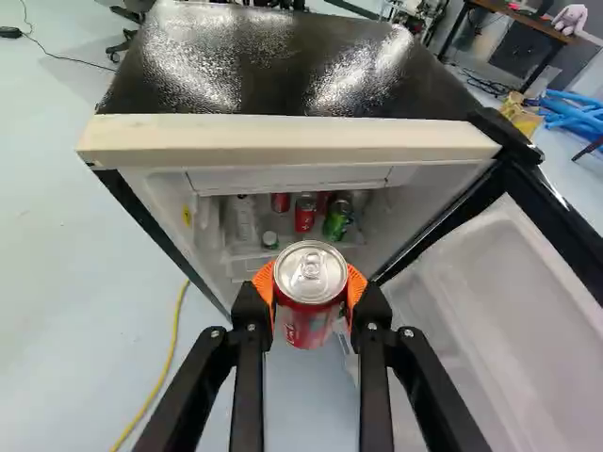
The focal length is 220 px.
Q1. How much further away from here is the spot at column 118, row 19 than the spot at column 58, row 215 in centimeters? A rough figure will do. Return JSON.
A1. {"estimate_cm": 110}

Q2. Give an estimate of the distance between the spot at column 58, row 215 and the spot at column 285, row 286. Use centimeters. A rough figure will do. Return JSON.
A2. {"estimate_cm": 136}

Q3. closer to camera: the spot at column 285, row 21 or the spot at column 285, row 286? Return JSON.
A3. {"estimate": "spot at column 285, row 286"}

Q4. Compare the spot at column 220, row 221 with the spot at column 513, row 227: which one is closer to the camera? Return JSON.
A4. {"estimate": "spot at column 513, row 227"}

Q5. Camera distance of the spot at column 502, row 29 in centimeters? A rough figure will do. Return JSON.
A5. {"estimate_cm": 214}

